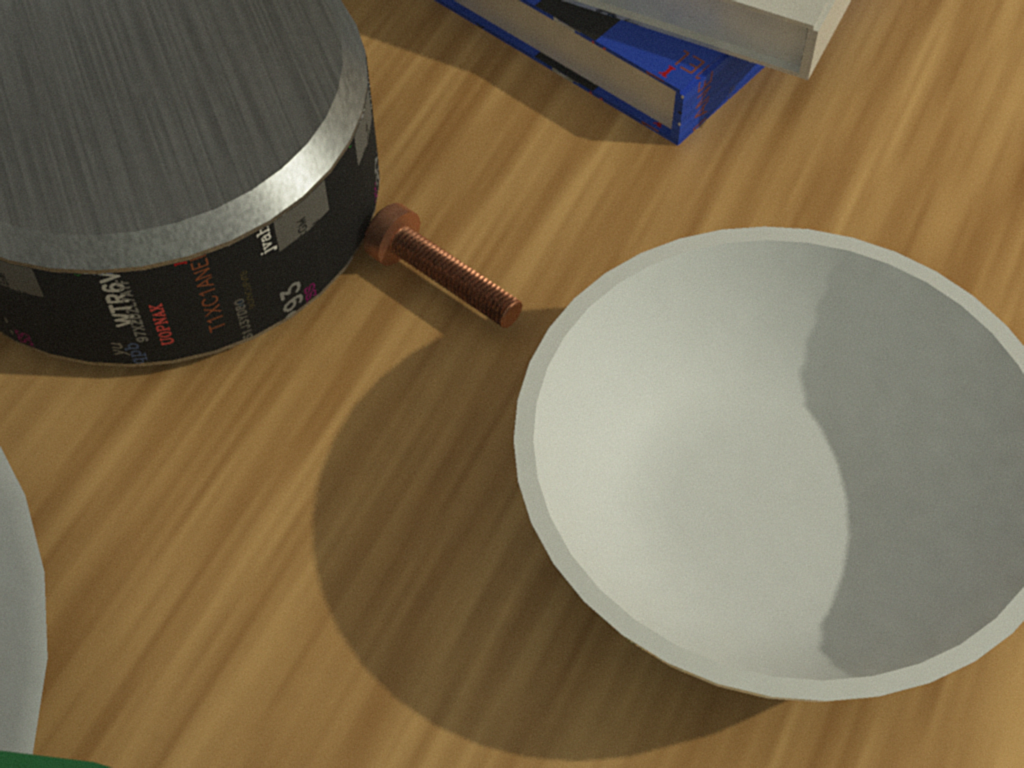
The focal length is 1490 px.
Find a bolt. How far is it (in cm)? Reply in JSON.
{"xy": [435, 263], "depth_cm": 27.1}
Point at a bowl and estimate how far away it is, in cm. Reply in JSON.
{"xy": [783, 463], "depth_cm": 25.1}
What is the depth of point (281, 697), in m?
0.232
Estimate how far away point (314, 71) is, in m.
0.261
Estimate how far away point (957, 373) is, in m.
0.246
